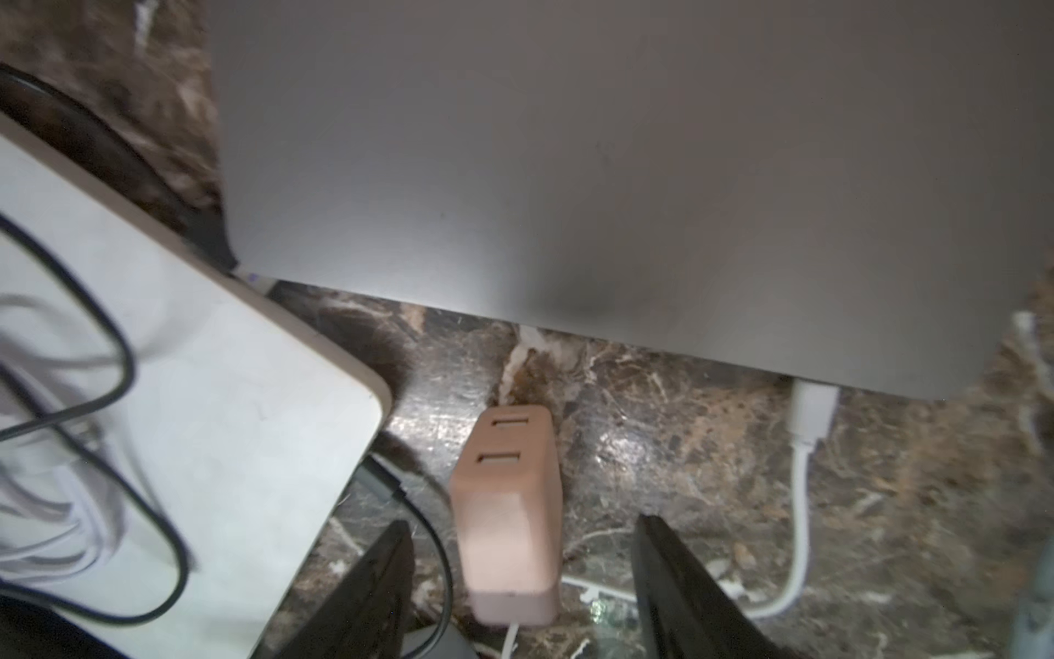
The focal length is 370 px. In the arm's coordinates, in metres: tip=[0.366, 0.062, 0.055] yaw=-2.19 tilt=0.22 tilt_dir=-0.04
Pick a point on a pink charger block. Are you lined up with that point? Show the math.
Pink charger block: pixel (506, 514)
Spot straight below the gripper: (527, 536)
Gap right in the picture ~ -0.005 m
Gap up in the picture ~ 0.006 m
Picture right, in the arm's axes = (cos(yaw), sin(yaw)) = (cos(-2.19), sin(-2.19)) = (-0.580, -0.814)
Picture up, in the arm's axes = (-sin(yaw), cos(yaw)) = (0.814, -0.580)
Move = gap right * picture right + gap up * picture up = -0.005 * (-0.580, -0.814) + 0.006 * (0.814, -0.580) = (0.008, 0.001) m
Target = tip + move = (0.366, 0.062) + (0.008, 0.001) = (0.374, 0.063) m
Length of the move = sqrt(0.008**2 + 0.001**2) = 0.008 m
Lined up (within 0.02 m)? 0.008 < 0.02, so yes
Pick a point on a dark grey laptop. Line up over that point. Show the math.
Dark grey laptop: pixel (627, 170)
Spot straight below the gripper: (527, 536)
Gap right in the picture ~ 0.021 m
Gap up in the picture ~ 0.085 m
Picture right, in the arm's axes = (cos(yaw), sin(yaw)) = (cos(-2.19), sin(-2.19)) = (-0.580, -0.814)
Picture up, in the arm's axes = (-sin(yaw), cos(yaw)) = (0.814, -0.580)
Move = gap right * picture right + gap up * picture up = 0.021 * (-0.580, -0.814) + 0.085 * (0.814, -0.580) = (0.057, -0.066) m
Target = tip + move = (0.366, 0.062) + (0.057, -0.066) = (0.423, -0.004) m
Length of the move = sqrt(0.057**2 + (-0.066)**2) = 0.087 m
Already lined up (within 0.02 m)? 0.087 >= 0.02, so no
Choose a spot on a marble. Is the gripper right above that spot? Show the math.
Marble: pixel (685, 457)
Spot straight below the gripper: (527, 536)
Gap right in the picture ~ 0.051 m
Gap up in the picture ~ -0.001 m
Picture right, in the arm's axes = (cos(yaw), sin(yaw)) = (cos(-2.19), sin(-2.19)) = (-0.580, -0.814)
Picture up, in the arm's axes = (-sin(yaw), cos(yaw)) = (0.814, -0.580)
Move = gap right * picture right + gap up * picture up = 0.051 * (-0.580, -0.814) + (-0.001) * (0.814, -0.580) = (-0.030, -0.041) m
Target = tip + move = (0.366, 0.062) + (-0.030, -0.041) = (0.336, 0.021) m
Length of the move = sqrt((-0.030)**2 + (-0.041)**2) = 0.051 m
Lined up (within 0.02 m)? 0.051 >= 0.02, so no
